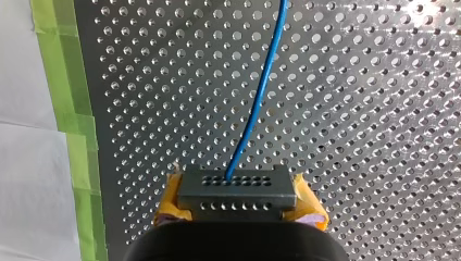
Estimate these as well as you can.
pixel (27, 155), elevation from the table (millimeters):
0
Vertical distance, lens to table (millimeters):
350
